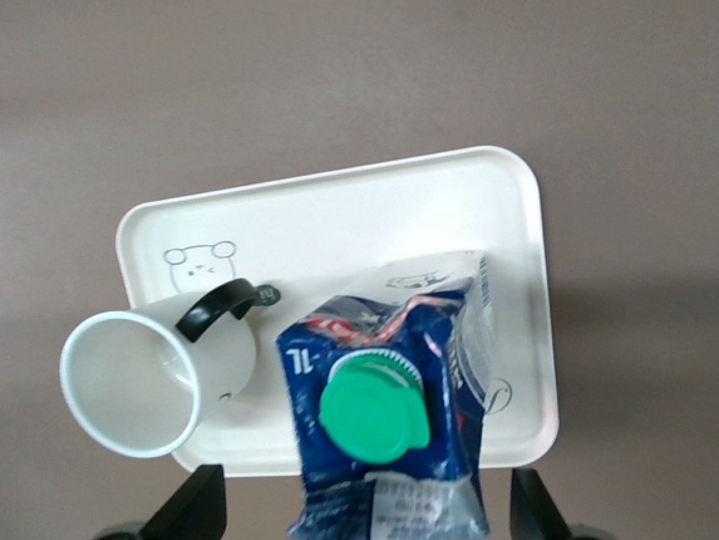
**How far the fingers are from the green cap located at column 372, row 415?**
about 0.034 m

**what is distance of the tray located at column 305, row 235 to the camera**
about 0.346 m

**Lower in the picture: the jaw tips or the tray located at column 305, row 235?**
the jaw tips

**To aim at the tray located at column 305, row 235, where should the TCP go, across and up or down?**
left 0.058 m, up 0.086 m

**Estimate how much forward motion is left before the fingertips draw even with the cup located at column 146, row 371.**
about 0.186 m

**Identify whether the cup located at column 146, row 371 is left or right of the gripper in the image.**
left

